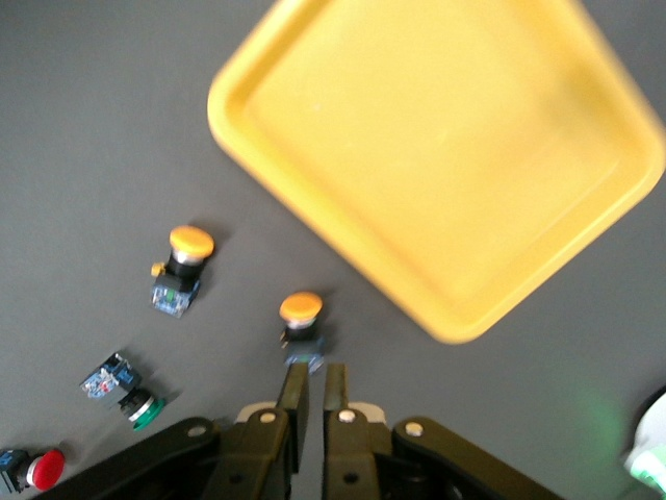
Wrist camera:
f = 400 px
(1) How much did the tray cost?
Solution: Can't tell from the photo.
(2) Estimate depth: the tray at x=437, y=156. (in mm) Just the number.
Solution: 367
(3) In three-dimensional space, how far apart are the point at x=335, y=431 and the tray at x=437, y=156? (in mm) Just the number.
Solution: 304
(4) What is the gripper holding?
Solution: Nothing that can be seen.
(5) Camera distance of the point at x=216, y=356? (in mm) Just the number.
Solution: 426
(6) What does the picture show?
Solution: A black gripper is over a grey surface with a yellow tray, several push buttons with colored caps, and a partly visible white object at the right edge.
